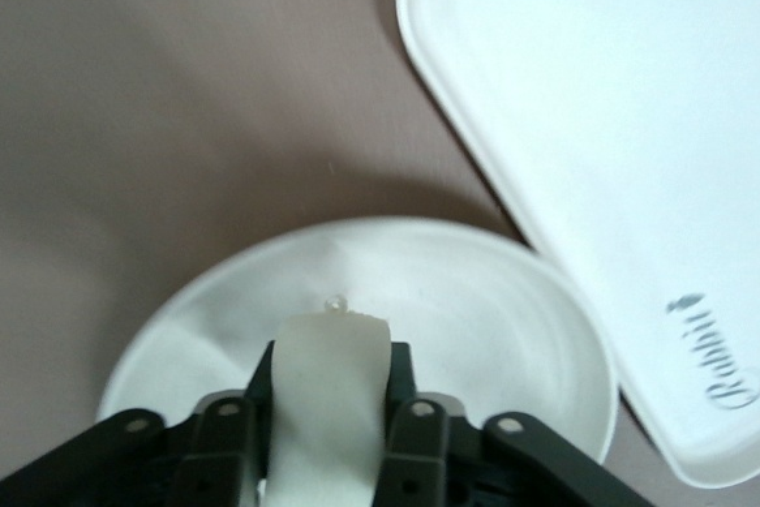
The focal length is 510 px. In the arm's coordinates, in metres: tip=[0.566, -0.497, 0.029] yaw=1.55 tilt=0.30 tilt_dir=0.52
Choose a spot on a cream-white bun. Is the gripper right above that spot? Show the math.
Cream-white bun: at (327, 404)
Spot straight below the gripper: (328, 331)
Offset right in the picture ≈ -0.005 m
Offset up in the picture ≈ 0.026 m, after correcting for the viewing angle (in raw pixels, the point is below the landing spot)
Picture right, in the arm's axes = (cos(yaw), sin(yaw)) = (cos(1.55), sin(1.55)) = (0.021, 1.000)
Picture up, in the arm's axes = (-sin(yaw), cos(yaw)) = (-1.000, 0.021)
Move = offset right * picture right + offset up * picture up = -0.005 * (0.021, 1.000) + 0.026 * (-1.000, 0.021) = (-0.026, -0.004) m
Target = tip + move = (0.566, -0.497) + (-0.026, -0.004) = (0.540, -0.501) m
Length of the move = sqrt((-0.026)^2 + (-0.004)^2) = 0.026 m
Lined up (within 0.02 m)? 0.026 >= 0.02, so no
